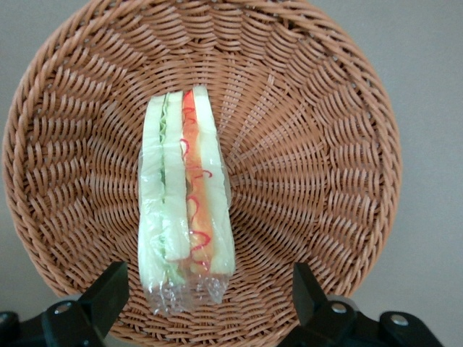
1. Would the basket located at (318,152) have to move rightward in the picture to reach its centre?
No
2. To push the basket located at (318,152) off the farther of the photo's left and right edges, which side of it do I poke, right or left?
Right
